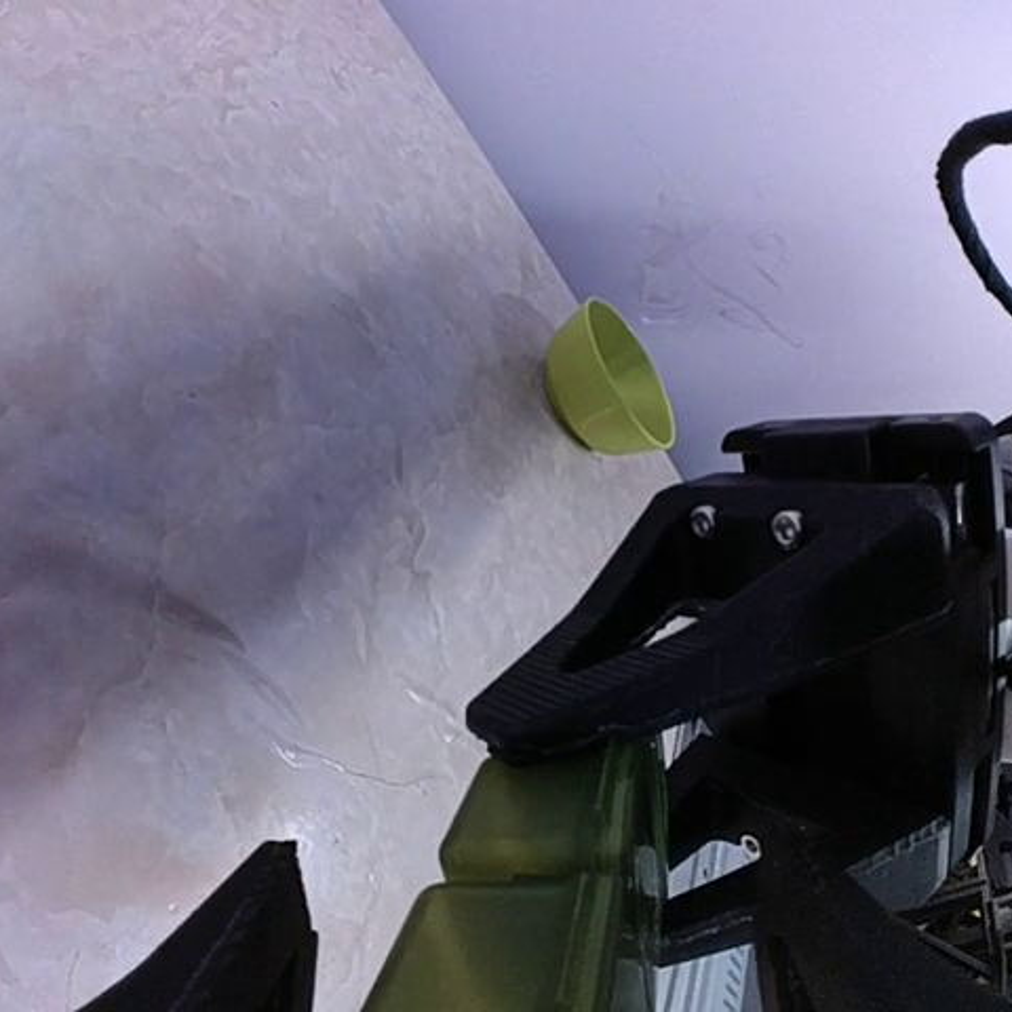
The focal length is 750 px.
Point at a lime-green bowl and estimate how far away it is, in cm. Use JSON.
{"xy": [608, 395], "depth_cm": 45.2}
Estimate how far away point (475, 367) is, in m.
0.419
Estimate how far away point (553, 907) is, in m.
0.074
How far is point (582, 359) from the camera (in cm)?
45.7
